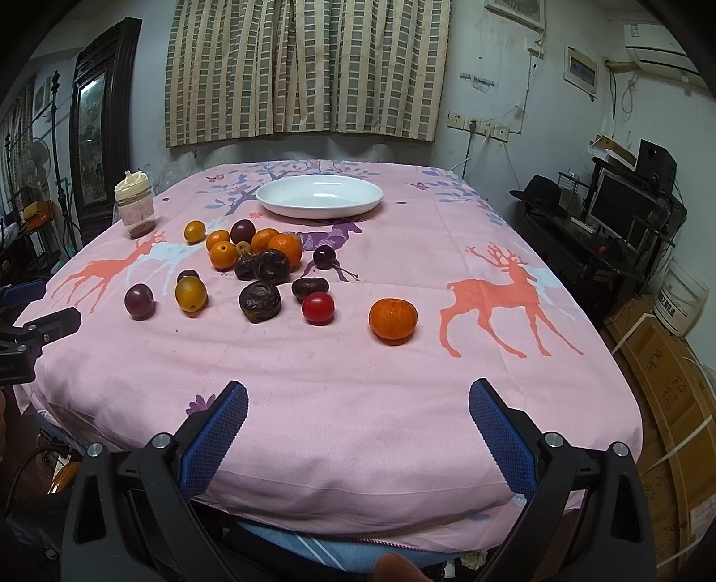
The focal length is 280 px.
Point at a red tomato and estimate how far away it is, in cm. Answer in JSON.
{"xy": [319, 308], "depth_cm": 25.4}
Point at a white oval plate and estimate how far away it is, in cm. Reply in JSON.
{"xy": [317, 197], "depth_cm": 55.8}
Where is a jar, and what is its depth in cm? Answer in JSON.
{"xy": [138, 189], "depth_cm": 35.8}
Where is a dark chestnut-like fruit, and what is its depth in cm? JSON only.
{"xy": [259, 300], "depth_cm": 25.5}
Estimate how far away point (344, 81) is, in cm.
92.0
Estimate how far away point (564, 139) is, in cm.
102.0
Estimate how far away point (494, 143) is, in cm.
112.5
